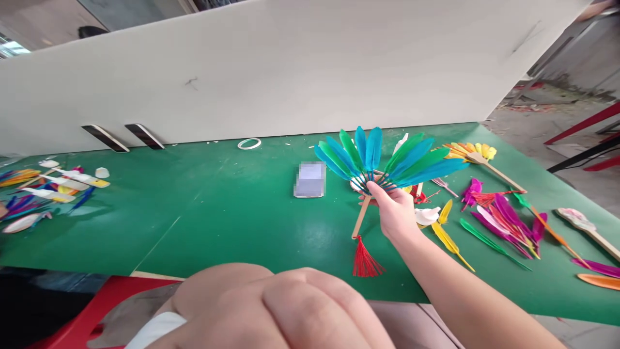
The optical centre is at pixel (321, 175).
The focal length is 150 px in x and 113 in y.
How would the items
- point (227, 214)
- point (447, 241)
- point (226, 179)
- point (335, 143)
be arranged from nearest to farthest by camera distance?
point (335, 143)
point (447, 241)
point (227, 214)
point (226, 179)

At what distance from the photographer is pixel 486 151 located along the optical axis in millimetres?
408

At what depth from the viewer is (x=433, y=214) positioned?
0.237m

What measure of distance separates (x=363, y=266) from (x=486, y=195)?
322mm

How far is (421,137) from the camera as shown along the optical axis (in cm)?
19.2

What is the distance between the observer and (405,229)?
20.0cm

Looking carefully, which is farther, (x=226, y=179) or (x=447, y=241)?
(x=226, y=179)

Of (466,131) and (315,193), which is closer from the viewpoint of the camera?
(315,193)

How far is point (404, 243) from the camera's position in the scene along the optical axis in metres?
0.199

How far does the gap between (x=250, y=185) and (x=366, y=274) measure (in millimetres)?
379

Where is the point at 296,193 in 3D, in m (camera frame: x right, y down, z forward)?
(-0.065, 0.062, 0.396)

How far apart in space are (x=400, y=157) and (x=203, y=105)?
2.852ft

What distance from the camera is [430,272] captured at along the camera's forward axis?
0.616ft

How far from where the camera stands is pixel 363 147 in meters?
0.213

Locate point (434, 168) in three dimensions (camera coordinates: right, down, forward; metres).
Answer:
(0.153, -0.013, 0.206)

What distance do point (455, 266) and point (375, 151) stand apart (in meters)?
0.214

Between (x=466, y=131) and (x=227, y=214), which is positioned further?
(x=466, y=131)

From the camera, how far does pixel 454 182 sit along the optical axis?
1.178ft

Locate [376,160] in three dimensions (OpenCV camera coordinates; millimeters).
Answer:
(80, -29, 223)

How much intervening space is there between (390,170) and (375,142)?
5.8 cm

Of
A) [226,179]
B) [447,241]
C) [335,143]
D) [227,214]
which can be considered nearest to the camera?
[335,143]

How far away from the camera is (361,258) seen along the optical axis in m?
0.265

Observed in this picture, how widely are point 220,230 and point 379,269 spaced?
0.343m
